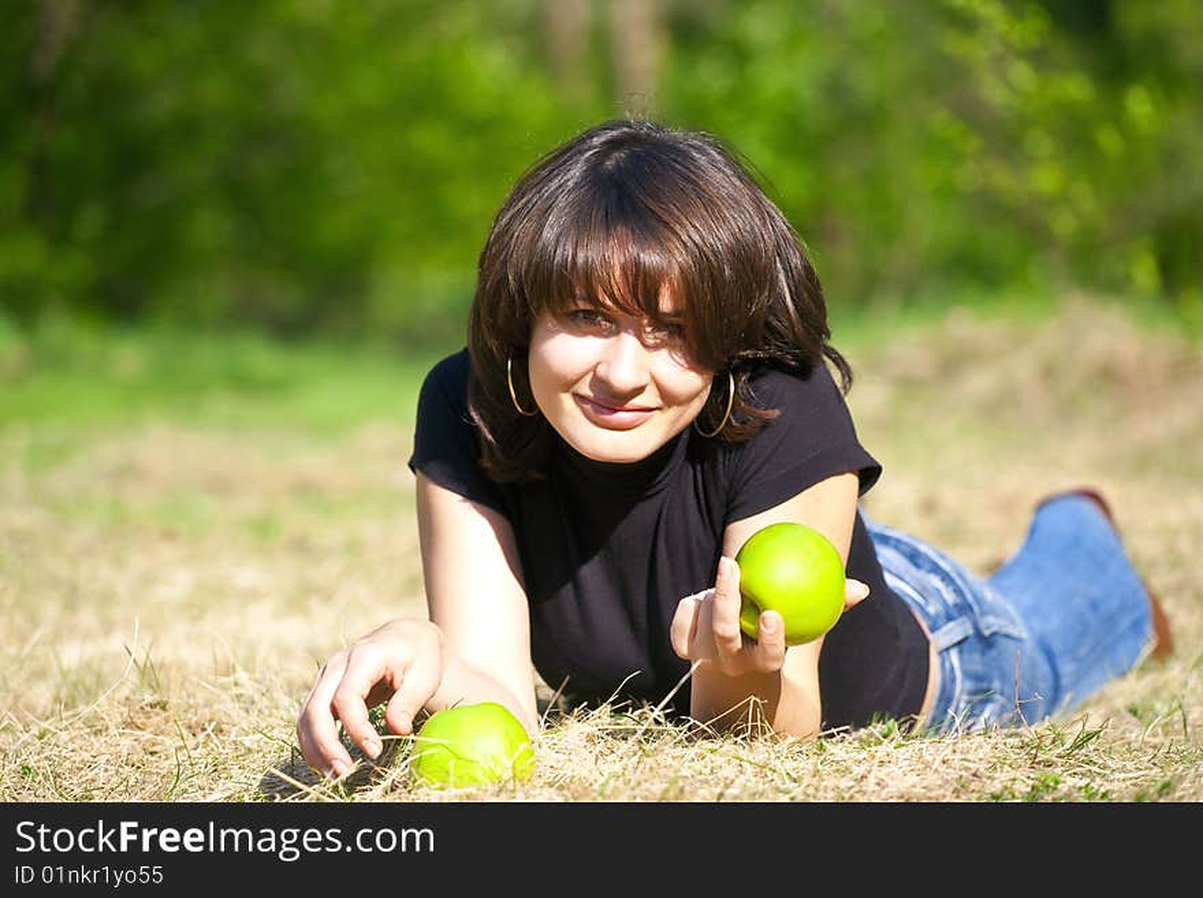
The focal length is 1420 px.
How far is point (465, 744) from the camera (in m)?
2.57
